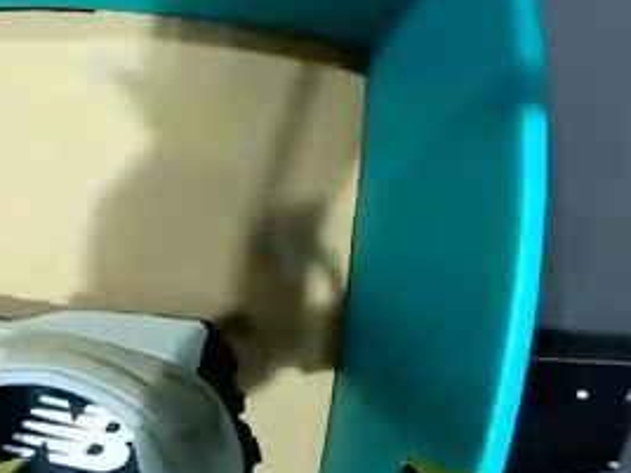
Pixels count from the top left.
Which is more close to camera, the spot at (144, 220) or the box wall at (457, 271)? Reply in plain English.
The box wall at (457, 271) is nearer the lens.
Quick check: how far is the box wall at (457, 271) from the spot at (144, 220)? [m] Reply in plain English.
Roughly 0.148 meters in a straight line.
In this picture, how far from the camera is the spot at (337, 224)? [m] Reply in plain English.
Roughly 0.252 meters.
